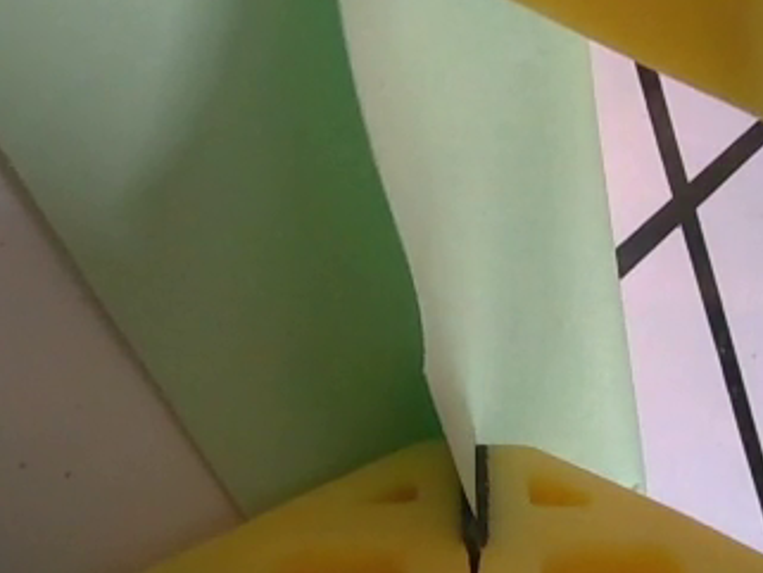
<question>hand lined up w/ the paper at [474, 86] to within 2 cm?
Options: No | Yes</question>
<answer>No</answer>
<question>Tell me the distance between the camera and the paper at [474, 86].
Options: 10 cm | 18 cm</question>
<answer>10 cm</answer>
